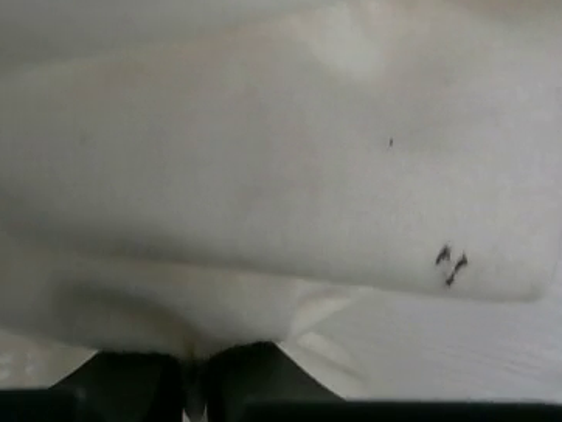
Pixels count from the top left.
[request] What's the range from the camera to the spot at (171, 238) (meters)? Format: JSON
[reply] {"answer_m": 0.112}
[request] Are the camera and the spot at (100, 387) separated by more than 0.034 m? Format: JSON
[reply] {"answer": true}
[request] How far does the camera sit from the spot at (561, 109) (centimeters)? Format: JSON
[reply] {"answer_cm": 13.6}
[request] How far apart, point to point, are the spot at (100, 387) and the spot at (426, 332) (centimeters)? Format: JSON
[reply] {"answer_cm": 20.8}
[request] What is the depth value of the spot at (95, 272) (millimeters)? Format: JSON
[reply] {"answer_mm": 112}
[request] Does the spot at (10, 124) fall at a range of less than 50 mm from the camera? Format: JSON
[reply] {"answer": false}
